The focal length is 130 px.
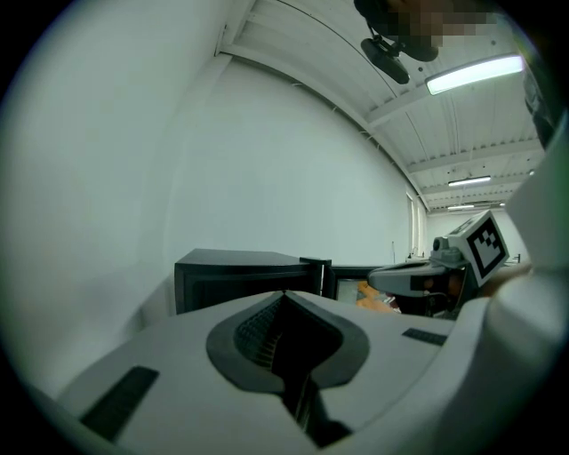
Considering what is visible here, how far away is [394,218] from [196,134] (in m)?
2.773

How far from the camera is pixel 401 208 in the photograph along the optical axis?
2.192m

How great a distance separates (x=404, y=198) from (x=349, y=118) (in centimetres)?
213.4

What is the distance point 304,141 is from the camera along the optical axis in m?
1.031

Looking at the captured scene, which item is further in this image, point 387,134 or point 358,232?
point 387,134

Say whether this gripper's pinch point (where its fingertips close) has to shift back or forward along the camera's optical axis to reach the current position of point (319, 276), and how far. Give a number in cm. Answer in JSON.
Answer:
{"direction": "forward", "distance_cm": 24.8}

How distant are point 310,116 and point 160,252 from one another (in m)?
1.612

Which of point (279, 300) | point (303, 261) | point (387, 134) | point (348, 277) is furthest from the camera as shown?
point (387, 134)

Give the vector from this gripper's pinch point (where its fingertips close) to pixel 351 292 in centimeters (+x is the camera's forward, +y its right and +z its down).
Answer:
(24.1, 19.0, 14.3)

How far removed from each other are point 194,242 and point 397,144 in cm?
323.6

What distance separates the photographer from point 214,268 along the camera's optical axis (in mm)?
239

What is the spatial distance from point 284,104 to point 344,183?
0.942 meters

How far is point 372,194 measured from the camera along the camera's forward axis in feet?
5.100

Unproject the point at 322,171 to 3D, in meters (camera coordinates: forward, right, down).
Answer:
(1.101, 0.326, -0.480)

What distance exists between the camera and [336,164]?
3.971 feet

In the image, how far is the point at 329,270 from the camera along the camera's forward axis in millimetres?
334

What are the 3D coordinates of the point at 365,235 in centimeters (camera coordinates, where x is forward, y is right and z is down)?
(140.0, 92.5, 9.5)

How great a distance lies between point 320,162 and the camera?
1102mm

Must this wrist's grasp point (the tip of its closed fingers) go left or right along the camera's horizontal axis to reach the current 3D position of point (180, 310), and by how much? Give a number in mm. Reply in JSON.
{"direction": "left", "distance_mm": 211}

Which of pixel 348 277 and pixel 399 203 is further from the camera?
pixel 399 203

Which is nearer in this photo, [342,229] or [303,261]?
[303,261]

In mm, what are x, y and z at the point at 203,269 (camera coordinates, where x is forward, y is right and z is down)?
(228, -157, 83)

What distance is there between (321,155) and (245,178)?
74.8 centimetres

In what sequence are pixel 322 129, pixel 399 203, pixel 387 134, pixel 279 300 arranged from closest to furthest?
pixel 279 300 → pixel 322 129 → pixel 387 134 → pixel 399 203

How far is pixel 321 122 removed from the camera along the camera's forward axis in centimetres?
117.3

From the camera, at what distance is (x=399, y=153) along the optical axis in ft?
6.600

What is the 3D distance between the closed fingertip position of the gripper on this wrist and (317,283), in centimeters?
28.4
